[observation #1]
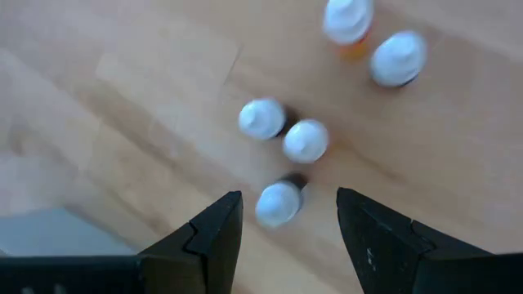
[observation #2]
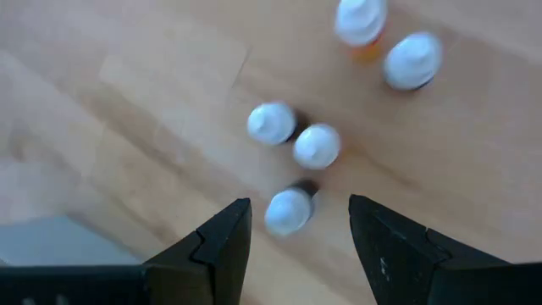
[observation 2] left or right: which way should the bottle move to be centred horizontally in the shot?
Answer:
left
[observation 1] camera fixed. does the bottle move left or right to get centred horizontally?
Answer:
left
